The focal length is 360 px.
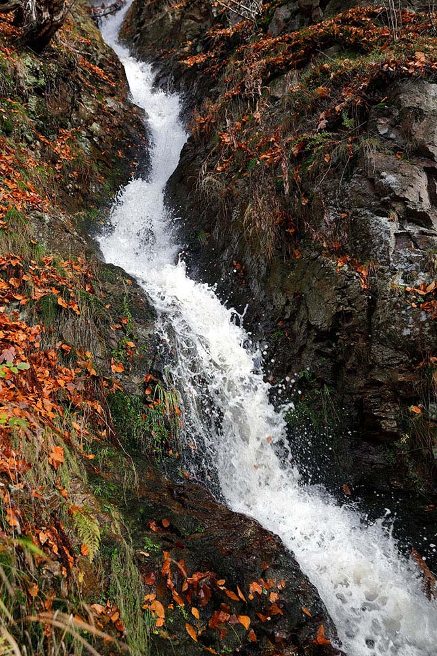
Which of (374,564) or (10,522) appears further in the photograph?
(374,564)

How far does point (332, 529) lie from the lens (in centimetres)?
391

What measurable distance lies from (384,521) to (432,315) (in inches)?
91.6

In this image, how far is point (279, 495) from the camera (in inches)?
167

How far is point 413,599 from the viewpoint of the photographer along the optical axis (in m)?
3.30

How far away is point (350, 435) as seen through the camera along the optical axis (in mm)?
4465

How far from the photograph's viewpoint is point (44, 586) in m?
2.03

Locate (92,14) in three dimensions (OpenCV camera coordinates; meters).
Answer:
(-5.77, -14.30, 16.55)

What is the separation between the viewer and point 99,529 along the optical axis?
2564mm

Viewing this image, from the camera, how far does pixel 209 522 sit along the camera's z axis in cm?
331

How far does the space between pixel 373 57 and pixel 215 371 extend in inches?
227

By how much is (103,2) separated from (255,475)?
931 inches

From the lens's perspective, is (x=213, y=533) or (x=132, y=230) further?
(x=132, y=230)

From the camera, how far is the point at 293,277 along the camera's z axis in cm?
533

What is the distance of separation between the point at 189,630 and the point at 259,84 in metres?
8.77

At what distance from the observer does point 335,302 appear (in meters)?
4.75

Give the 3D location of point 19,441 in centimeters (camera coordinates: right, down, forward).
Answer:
(-134, 77, 246)

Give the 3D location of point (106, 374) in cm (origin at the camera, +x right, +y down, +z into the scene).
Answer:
(-128, 53, 414)

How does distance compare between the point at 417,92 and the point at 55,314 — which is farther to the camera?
the point at 417,92

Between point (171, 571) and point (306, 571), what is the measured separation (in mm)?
1511

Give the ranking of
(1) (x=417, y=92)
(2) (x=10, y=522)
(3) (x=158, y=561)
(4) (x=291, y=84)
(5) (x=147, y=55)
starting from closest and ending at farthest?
(2) (x=10, y=522) < (3) (x=158, y=561) < (1) (x=417, y=92) < (4) (x=291, y=84) < (5) (x=147, y=55)

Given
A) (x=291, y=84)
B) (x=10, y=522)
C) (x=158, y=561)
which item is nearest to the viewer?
(x=10, y=522)

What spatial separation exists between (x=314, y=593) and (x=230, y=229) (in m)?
5.28
